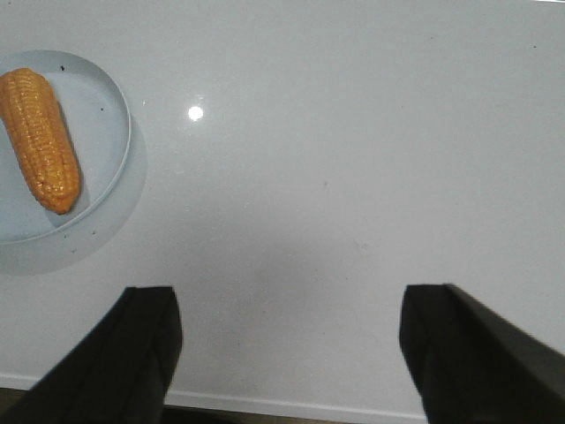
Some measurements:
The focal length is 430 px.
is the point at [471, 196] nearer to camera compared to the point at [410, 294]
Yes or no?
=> No.
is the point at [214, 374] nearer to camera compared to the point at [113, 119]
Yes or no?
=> Yes.
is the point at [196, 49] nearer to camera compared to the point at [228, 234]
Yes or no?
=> No.
